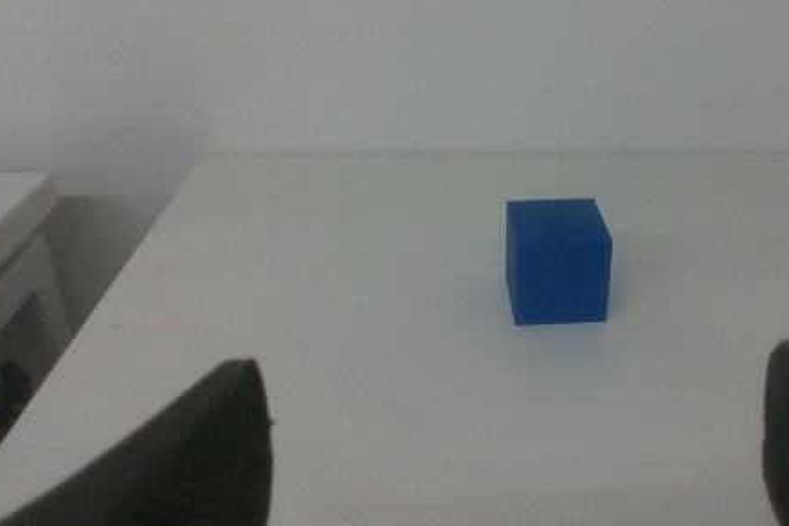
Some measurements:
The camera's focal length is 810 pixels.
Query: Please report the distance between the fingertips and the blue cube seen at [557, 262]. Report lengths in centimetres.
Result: 29.8 centimetres
